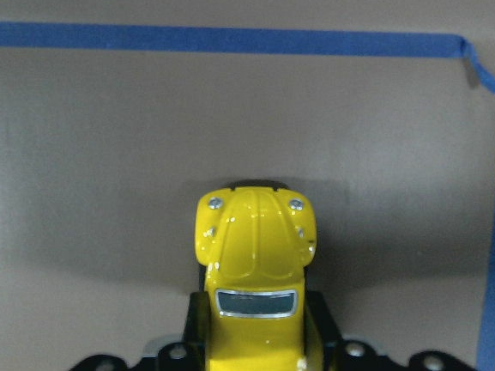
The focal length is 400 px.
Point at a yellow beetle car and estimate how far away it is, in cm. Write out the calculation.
Position in the image: (256, 228)
Endpoints: (204, 278), (304, 278)
Apparent span = 304 - 204 = 100 px
True span ≈ 3.7 cm
Depth = focal length * true span / apparent span = 400 * 3.7 / 100 = 14.8 cm
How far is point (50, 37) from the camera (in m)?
0.168
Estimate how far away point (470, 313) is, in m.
0.188
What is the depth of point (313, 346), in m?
0.138
